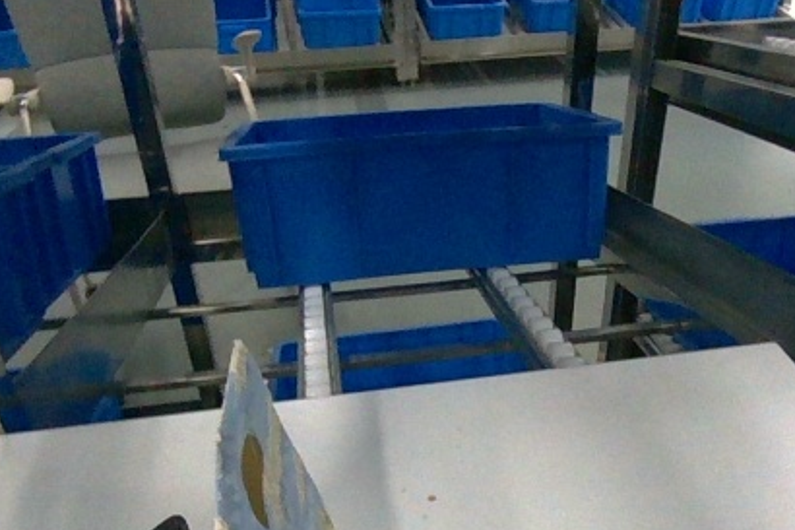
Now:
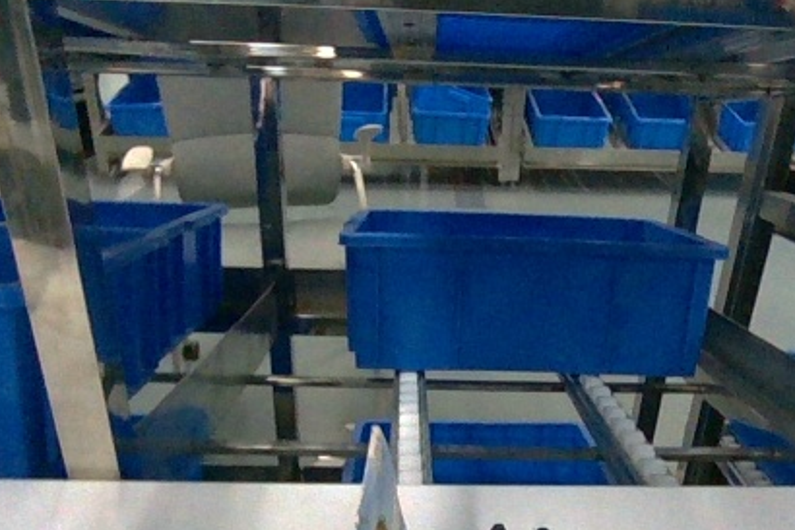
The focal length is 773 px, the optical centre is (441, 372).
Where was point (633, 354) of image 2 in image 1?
[537, 241]
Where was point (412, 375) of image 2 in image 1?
[316, 289]
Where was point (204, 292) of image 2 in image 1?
[88, 228]
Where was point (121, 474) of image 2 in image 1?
[5, 428]
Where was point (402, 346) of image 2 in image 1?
[302, 260]
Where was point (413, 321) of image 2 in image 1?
[310, 233]
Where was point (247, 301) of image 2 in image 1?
[135, 234]
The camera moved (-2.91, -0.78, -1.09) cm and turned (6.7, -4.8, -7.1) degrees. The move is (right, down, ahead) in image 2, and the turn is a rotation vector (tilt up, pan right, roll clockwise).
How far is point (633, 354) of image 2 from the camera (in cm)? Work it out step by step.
Match in image 1: (537, 241)
Lens distortion: small
Corrected for the turn = (537, 241) rotated by (-6.7, 4.8, 7.1) degrees = (612, 348)
Parallax in x = 612 − 633 = -21 px
Pixels from centre = 612 − 441 = 171 px
Depth = (focal length × move right − pixels from centre × move ahead) ÷ parallax = (773 × (-2.91) − 171 × (-1.09)) ÷ (-21) = (-2249.43 − (-186.39)) ÷ (-21) = -2063.04 ÷ (-21) = 98.2 cm
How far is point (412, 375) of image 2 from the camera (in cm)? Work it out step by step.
Match in image 1: (316, 289)
Lens distortion: small
Corrected for the turn = (316, 289) rotated by (-6.7, 4.8, 7.1) degrees = (388, 369)
Parallax in x = 388 − 412 = -24 px
Pixels from centre = 388 − 441 = -53 px
Depth = (focal length × move right − pixels from centre × move ahead) ÷ parallax = (773 × (-2.91) − (-53) × (-1.09)) ÷ (-24) = (-2249.43 − 57.77) ÷ (-24) = -2307.2 ÷ (-24) = 96.1 cm
